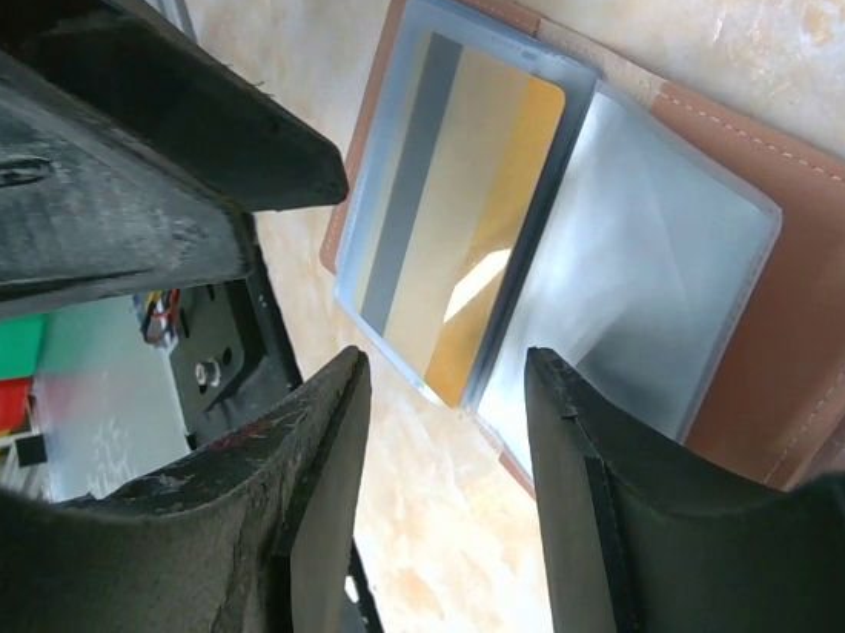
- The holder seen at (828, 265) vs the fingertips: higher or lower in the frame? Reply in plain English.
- The holder seen at (828, 265) is higher in the frame.
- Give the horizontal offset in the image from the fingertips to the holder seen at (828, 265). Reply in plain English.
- 0.068 m to the right to line up with the holder seen at (828, 265).
